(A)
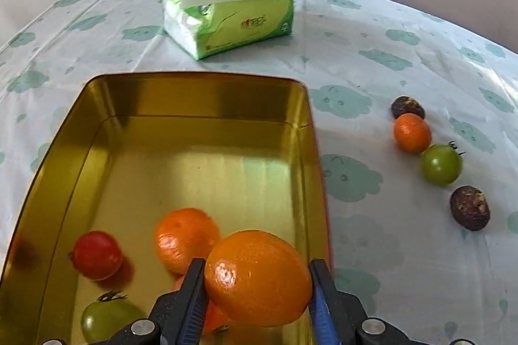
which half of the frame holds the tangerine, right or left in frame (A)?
right
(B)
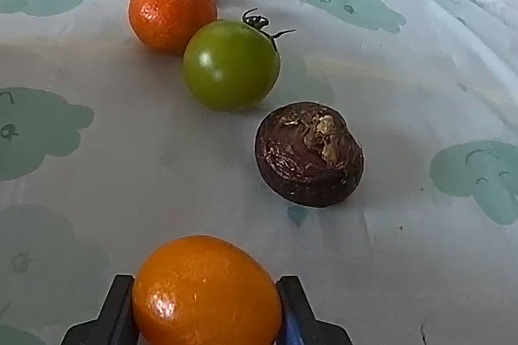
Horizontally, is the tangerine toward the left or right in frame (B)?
left
